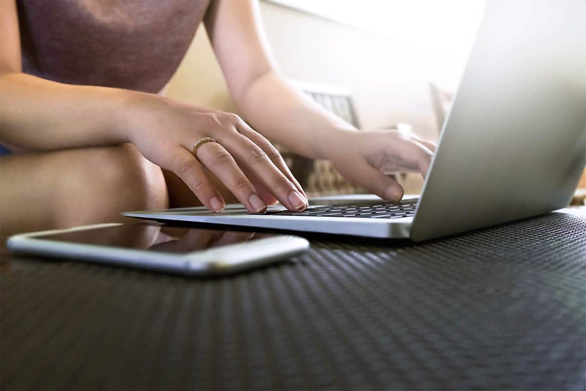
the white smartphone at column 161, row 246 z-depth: 0.307 m
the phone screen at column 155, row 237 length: 0.109 m
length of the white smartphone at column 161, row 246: 0.129 m
